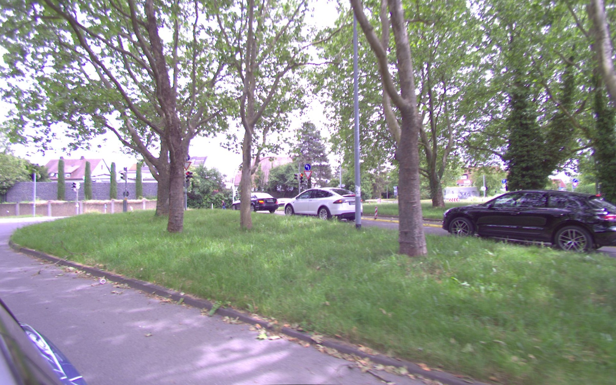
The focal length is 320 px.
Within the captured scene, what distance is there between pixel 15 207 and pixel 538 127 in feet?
196

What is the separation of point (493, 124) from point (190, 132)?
25.7 meters

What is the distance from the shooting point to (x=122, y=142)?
22567 millimetres

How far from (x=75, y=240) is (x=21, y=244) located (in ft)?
5.78

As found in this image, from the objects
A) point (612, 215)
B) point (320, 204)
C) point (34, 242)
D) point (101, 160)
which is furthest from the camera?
point (101, 160)

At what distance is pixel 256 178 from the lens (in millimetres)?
53317

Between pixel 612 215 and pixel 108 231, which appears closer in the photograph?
pixel 612 215

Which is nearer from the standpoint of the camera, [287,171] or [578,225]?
[578,225]

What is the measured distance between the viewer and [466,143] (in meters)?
29.7

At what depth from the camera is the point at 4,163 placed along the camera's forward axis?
34638mm

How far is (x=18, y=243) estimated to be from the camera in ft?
29.5

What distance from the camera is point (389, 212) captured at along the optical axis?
19.5 meters

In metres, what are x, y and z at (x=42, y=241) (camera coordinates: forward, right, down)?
(8.23, -6.71, 1.26)

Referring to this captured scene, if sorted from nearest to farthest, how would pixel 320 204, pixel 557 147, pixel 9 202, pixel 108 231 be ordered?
1. pixel 108 231
2. pixel 320 204
3. pixel 557 147
4. pixel 9 202

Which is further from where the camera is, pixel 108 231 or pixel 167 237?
pixel 108 231

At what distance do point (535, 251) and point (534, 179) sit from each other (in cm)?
1725

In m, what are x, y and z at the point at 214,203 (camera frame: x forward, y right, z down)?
(49.32, -13.67, 1.85)

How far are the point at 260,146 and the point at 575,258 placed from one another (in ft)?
32.0

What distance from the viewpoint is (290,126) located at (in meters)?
14.8

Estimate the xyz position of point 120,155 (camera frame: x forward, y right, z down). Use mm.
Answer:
(22668, -12934, -2485)

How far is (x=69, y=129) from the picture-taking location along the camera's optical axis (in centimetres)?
1987

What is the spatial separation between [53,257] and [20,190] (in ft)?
174

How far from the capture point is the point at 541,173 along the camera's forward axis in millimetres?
20639
